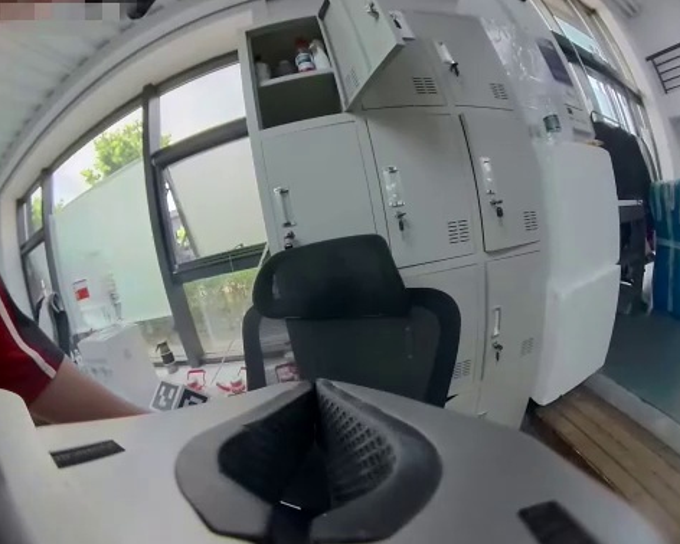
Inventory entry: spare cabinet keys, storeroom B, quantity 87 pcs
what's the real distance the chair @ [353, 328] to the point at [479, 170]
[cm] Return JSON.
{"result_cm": 58.7}
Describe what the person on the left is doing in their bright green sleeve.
The sleeve on the left is red and dark with a white stripe, not bright green, and what the person is doing can't be seen.
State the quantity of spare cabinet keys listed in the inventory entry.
The entry lists 87 pcs of spare cabinet keys.
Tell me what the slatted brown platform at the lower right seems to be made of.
Wood
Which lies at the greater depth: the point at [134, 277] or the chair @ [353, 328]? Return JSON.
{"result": "point at [134, 277]"}
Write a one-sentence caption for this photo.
A wide-angle view of a bright room with large windows, a mesh-backed seat and a bank of metal storage units.
